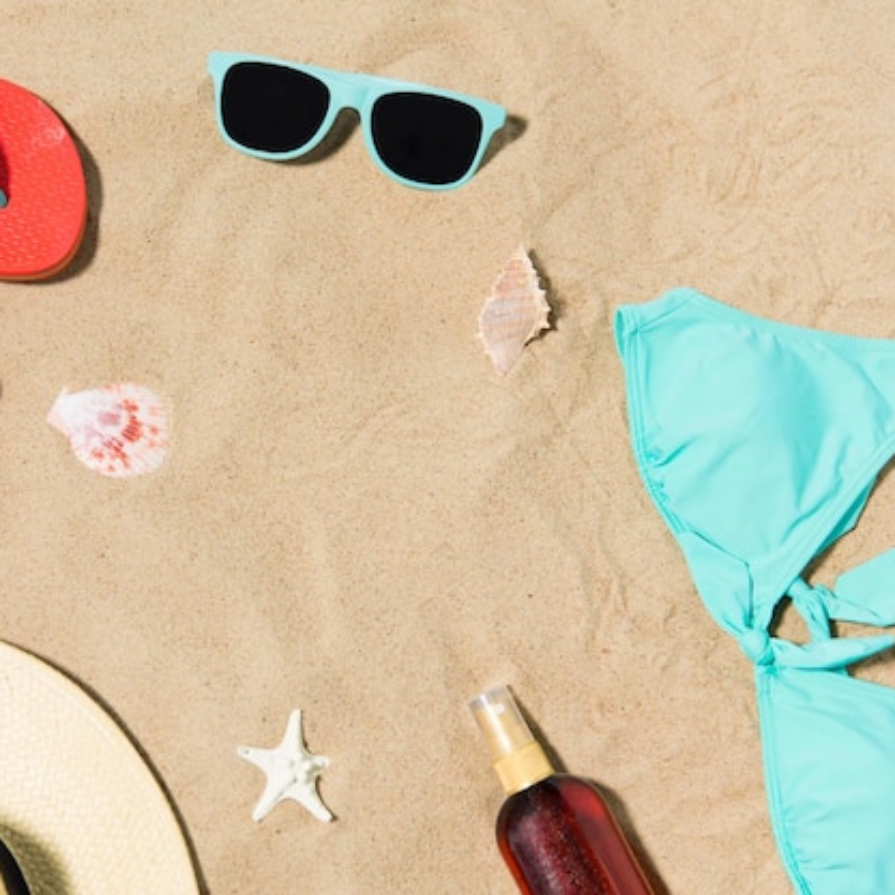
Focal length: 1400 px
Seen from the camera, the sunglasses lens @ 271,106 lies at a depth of 70.7 cm.
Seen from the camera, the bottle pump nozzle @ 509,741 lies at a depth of 64.3 cm.
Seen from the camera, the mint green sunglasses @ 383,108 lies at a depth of 70.6 cm.
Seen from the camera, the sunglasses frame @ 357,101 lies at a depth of 70.7 cm.
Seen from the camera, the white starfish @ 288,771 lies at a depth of 67.4 cm.
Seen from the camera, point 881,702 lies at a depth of 67.4 cm.
